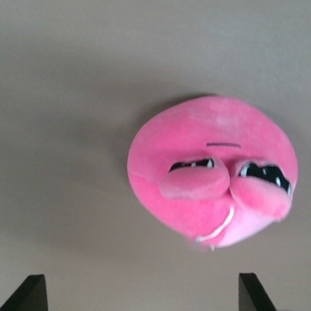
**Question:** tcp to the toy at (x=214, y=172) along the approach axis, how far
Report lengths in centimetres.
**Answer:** 10.6

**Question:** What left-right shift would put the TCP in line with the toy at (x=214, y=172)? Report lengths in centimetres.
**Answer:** right by 5.2

